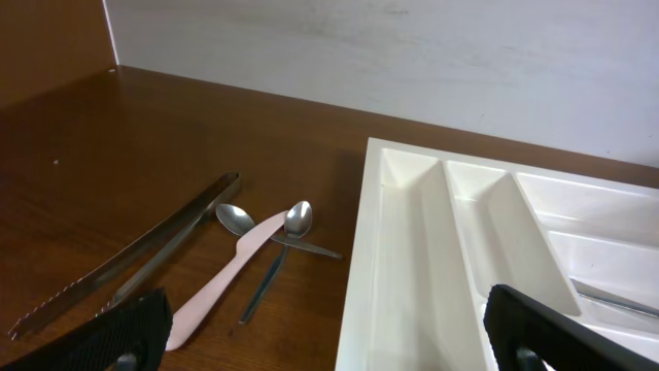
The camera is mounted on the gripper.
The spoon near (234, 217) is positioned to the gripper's left.
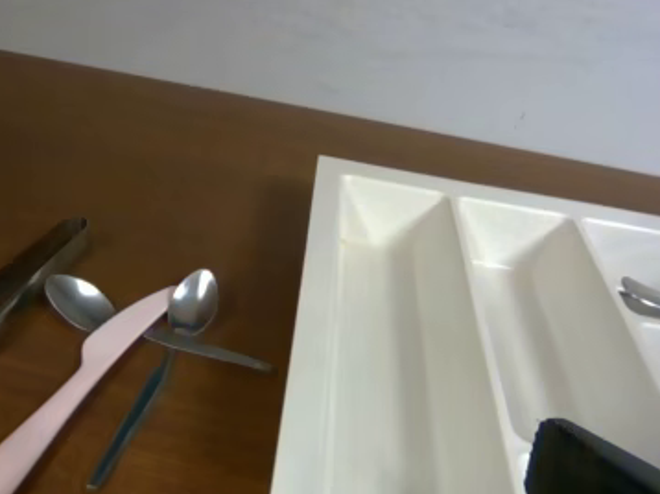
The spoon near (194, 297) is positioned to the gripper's left.
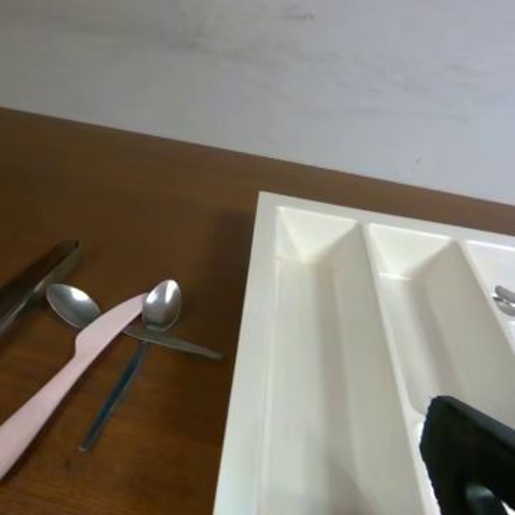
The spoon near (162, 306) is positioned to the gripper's left.
